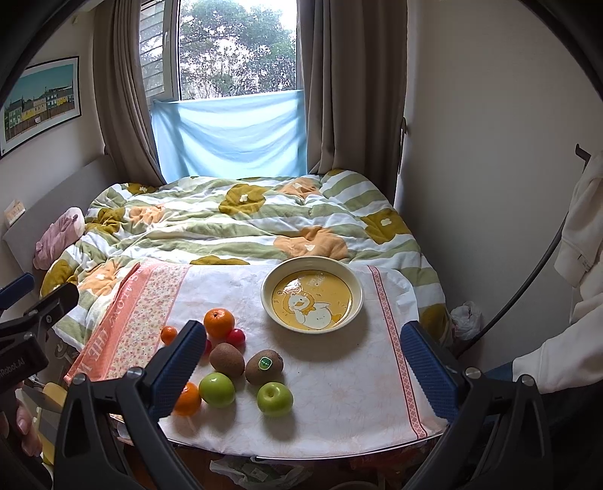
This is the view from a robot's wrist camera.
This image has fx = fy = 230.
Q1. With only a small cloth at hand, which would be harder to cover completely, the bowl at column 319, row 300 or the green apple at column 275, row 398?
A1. The bowl

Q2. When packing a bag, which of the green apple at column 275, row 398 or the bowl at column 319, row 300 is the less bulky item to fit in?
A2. The green apple

